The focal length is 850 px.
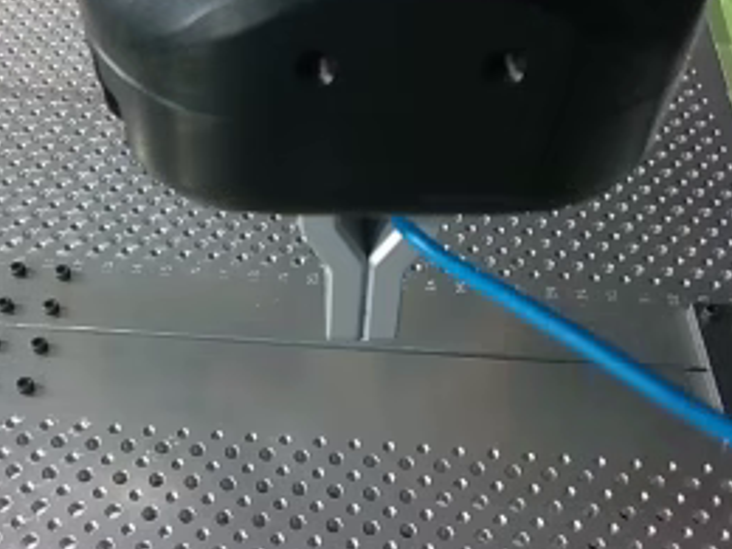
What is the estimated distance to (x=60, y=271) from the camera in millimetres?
561

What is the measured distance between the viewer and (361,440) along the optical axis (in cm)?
49.8

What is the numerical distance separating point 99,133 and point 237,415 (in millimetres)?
279

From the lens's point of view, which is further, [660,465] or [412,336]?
[412,336]

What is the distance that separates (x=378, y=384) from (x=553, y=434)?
0.106m

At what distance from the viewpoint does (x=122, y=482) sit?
470 mm

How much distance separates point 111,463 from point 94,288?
13.0cm

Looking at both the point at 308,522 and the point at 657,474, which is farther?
the point at 657,474

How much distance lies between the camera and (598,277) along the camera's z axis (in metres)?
0.596

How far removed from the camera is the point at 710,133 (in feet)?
2.313

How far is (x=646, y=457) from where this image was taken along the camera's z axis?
1.662 ft

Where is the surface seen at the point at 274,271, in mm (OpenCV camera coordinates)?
(-62, -2, 577)

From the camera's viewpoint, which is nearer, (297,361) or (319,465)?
(319,465)

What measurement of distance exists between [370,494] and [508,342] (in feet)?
0.459

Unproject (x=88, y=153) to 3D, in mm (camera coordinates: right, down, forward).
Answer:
(-211, -92, 639)

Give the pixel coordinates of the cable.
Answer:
(592,347)

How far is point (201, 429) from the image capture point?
0.493 meters

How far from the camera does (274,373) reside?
0.523m
